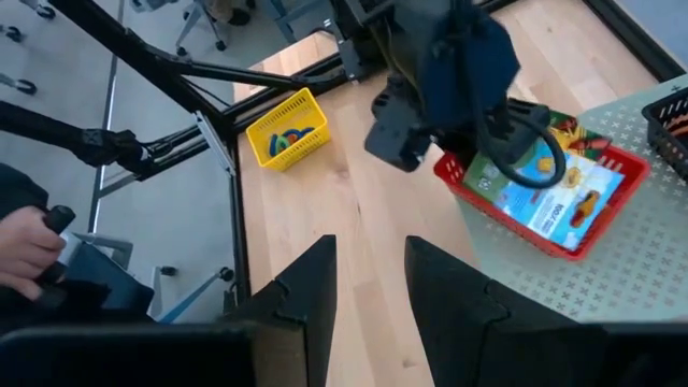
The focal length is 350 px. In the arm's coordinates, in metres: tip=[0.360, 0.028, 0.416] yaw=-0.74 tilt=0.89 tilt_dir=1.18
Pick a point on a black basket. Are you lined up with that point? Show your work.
Black basket: pixel (668, 109)
Spot straight below the gripper: (478, 336)
Error right in the picture ~ 0.208 m
Error up in the picture ~ 0.177 m
Picture right, in the arm's axes = (cos(yaw), sin(yaw)) = (cos(-0.74), sin(-0.74)) = (0.738, -0.674)
Picture up, in the arm's axes = (-sin(yaw), cos(yaw)) = (0.674, 0.738)
Move = error right * picture right + error up * picture up = 0.208 * (0.738, -0.674) + 0.177 * (0.674, 0.738) = (0.273, -0.010) m
New position = tip + move = (0.360, 0.028) + (0.273, -0.010) = (0.633, 0.018) m
Distance to move = sqrt(0.273**2 + (-0.010)**2) = 0.273 m
Lined up (within 0.02 m)? 0.273 >= 0.02, so no
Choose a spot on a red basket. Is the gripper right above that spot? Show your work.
Red basket: pixel (634, 167)
Spot straight below the gripper: (478, 336)
Error right in the picture ~ 0.148 m
Error up in the picture ~ 0.102 m
Picture right, in the arm's axes = (cos(yaw), sin(yaw)) = (cos(-0.74), sin(-0.74)) = (0.738, -0.674)
Picture up, in the arm's axes = (-sin(yaw), cos(yaw)) = (0.674, 0.738)
Move = error right * picture right + error up * picture up = 0.148 * (0.738, -0.674) + 0.102 * (0.674, 0.738) = (0.178, -0.024) m
New position = tip + move = (0.360, 0.028) + (0.178, -0.024) = (0.538, 0.004) m
Distance to move = sqrt(0.178**2 + (-0.024)**2) = 0.180 m
Lined up (within 0.02 m)? 0.180 >= 0.02, so no
